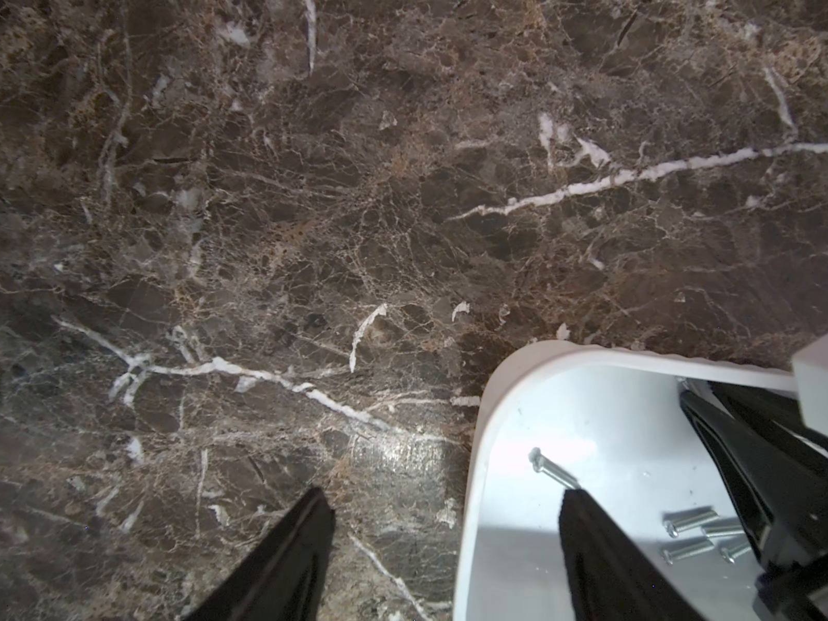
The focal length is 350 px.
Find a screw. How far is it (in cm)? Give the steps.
Pixel: (704, 516)
Edges: (666, 530), (711, 509)
Span in the image = √((711 - 666)² + (530 - 509)²) = 50 px
Actual span ≈ 3.1 cm
Distance from the camera = focal length × actual span / span in the image = 350 × 3.1 / 50 = 21.7 cm
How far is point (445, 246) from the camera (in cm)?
19.2
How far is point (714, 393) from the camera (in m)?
0.193
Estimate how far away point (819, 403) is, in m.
0.103
